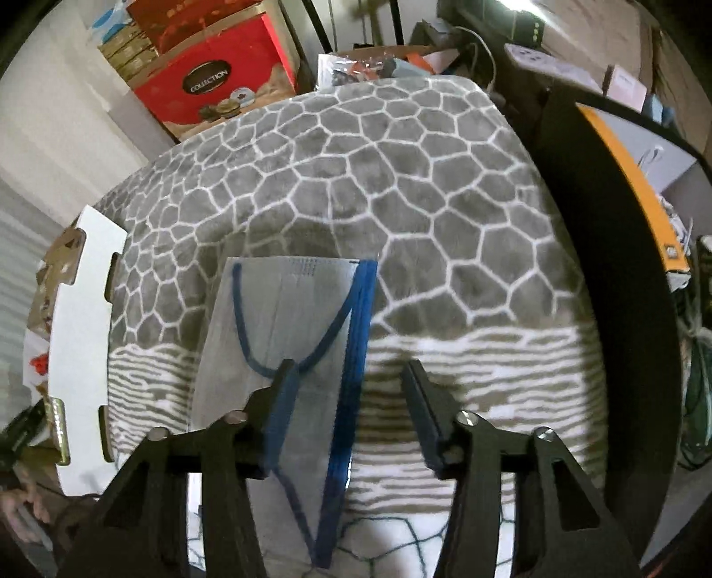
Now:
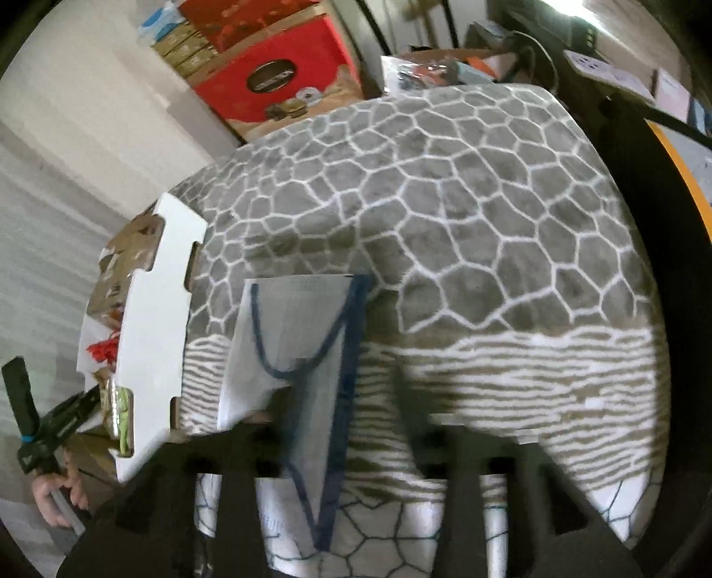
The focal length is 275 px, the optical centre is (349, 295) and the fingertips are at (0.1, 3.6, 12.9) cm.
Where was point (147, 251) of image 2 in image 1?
[71, 264]
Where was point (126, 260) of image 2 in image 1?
[55, 273]
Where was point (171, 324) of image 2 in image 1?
[94, 335]
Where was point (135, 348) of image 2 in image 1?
[62, 360]
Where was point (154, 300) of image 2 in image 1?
[76, 313]
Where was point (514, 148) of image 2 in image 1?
[419, 140]
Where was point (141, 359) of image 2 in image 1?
[68, 370]
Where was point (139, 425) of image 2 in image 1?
[71, 434]
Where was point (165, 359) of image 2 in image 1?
[90, 370]
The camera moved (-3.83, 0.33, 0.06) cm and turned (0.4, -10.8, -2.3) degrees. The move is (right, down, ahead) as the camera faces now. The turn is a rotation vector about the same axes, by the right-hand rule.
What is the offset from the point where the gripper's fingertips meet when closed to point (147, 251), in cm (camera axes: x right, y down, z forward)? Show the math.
Match in image 1: (71, 264)
Lens distortion: too large to triangulate
Estimated depth: about 18.4 cm
Right of the camera: about -17.1 cm
Down from the camera: about -3.7 cm
Offset = (right, down, depth) - fingertips = (-17.1, -3.7, 18.4) - (0.1, 3.6, 12.9) = (-17.2, -7.3, 5.5) cm
Would closing now pinch that exact spot? no
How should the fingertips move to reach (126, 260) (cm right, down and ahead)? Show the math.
Match in image 1: (55, 273)
Lens distortion: too large to triangulate
Estimated depth: about 18.1 cm
Right of the camera: about -19.6 cm
Down from the camera: about -3.1 cm
Offset = (right, down, depth) - fingertips = (-19.6, -3.1, 18.1) - (0.1, 3.6, 12.9) = (-19.7, -6.7, 5.2) cm
Would closing now pinch that exact spot? no
